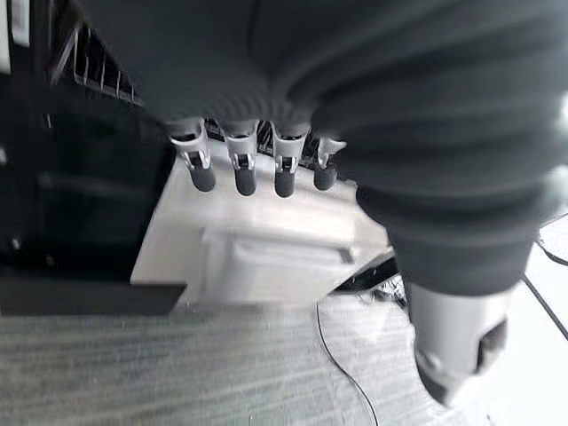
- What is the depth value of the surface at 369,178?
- Approximately 62mm.
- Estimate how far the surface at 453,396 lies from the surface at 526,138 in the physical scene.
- Approximately 71mm.
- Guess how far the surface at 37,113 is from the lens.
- Approximately 147mm.
